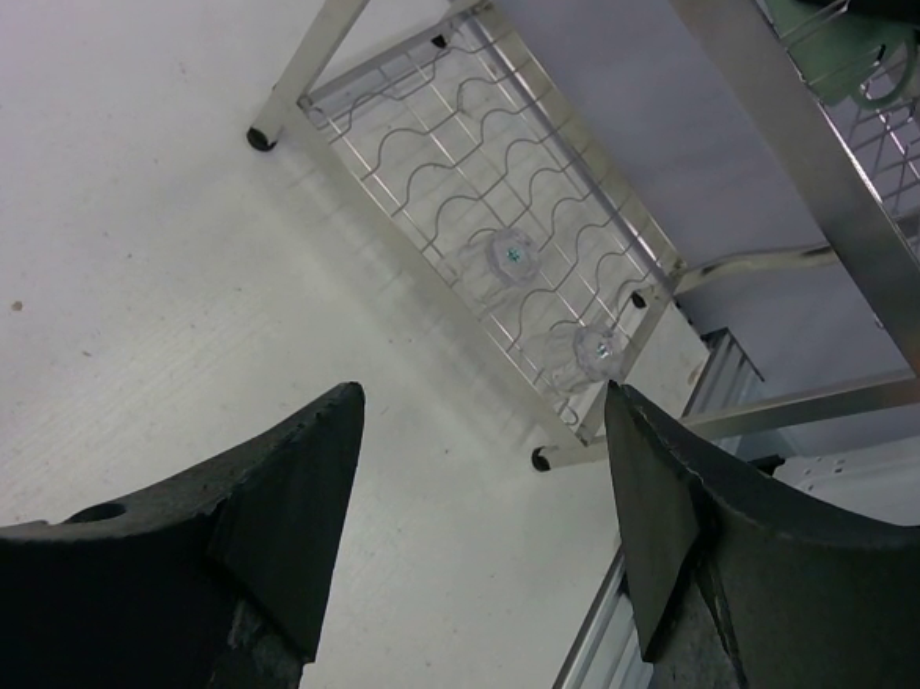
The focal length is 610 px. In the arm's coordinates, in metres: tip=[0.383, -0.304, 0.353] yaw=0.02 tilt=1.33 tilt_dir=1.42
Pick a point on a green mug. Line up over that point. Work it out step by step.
Green mug: at (836, 54)
Spot straight below the gripper: (189, 529)
Error right in the image ≈ 0.200 m
Error up in the image ≈ 0.223 m
Image right, in the arm's axes = (cos(yaw), sin(yaw)) = (cos(0.02), sin(0.02)) = (1.000, 0.020)
Image up, in the arm's axes = (-sin(yaw), cos(yaw)) = (-0.020, 1.000)
Move = error right × image right + error up × image up = 0.200 × (1.000, 0.020) + 0.223 × (-0.020, 1.000) = (0.196, 0.227) m
Goal = tip + move = (0.383, -0.304) + (0.196, 0.227) = (0.579, -0.077) m
Length of the move = √(0.196² + 0.227²) = 0.300 m
Already lined up (within 0.02 m)? 0.300 ≥ 0.02, so no
